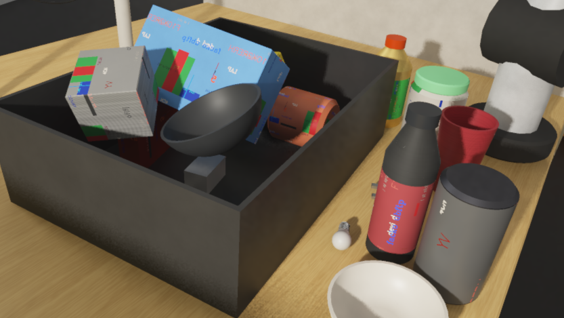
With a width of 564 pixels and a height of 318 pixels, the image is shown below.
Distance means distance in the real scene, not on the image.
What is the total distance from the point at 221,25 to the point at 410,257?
481mm

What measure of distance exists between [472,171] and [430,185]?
39 millimetres

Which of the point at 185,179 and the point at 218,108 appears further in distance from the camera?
the point at 185,179

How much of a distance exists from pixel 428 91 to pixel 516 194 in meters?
0.25

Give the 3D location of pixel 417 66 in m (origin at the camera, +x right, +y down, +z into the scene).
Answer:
(0.281, -0.192, 0.990)

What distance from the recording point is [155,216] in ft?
1.35

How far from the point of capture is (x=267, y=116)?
0.58 meters

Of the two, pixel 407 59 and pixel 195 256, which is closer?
pixel 195 256

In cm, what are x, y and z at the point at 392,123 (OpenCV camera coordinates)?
(17.2, -5.5, 74.4)

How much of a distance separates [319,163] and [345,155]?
0.09 metres

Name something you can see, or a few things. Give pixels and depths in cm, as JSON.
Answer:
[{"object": "block", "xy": [205, 172], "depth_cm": 55.5}, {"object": "bottle", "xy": [405, 186], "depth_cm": 44.0}, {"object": "bulb", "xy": [342, 236], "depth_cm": 49.3}, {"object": "can", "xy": [465, 230], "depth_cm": 40.2}]

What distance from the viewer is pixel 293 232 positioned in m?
0.48

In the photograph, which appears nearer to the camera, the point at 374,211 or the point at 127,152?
the point at 374,211

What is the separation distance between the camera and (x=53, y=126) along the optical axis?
1.787 feet

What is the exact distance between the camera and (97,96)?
0.46 meters

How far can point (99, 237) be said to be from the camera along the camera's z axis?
47.3 centimetres

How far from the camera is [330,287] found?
0.42 meters

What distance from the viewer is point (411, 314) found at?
0.43 metres
